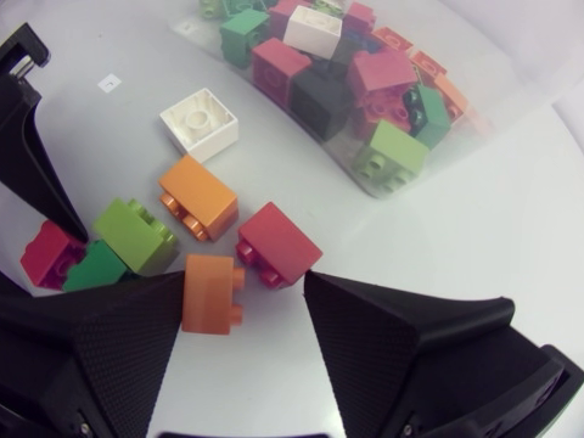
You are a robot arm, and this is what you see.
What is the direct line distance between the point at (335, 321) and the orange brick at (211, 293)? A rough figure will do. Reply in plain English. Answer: From the point at (335, 321) to the orange brick at (211, 293) it is 2 in.
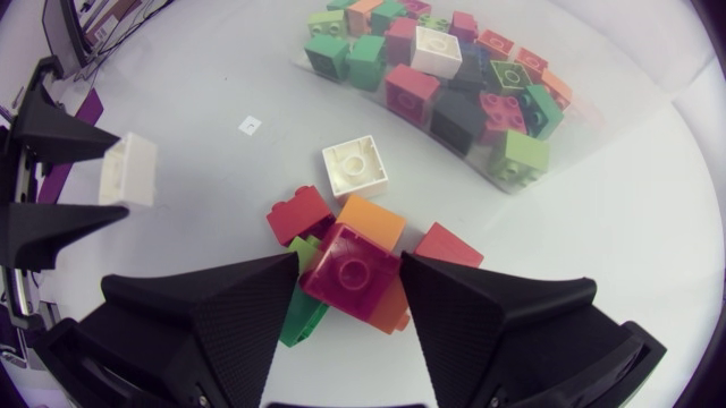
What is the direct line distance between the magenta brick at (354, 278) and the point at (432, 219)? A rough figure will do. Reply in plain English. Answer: From the magenta brick at (354, 278) to the point at (432, 219) it is 3 in.
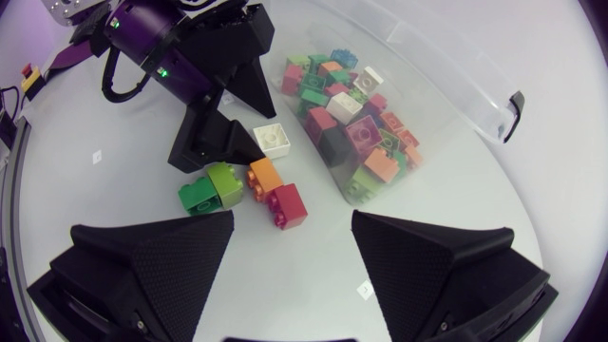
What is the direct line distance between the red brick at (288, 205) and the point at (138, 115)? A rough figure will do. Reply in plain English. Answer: From the red brick at (288, 205) to the point at (138, 115) it is 9 in.
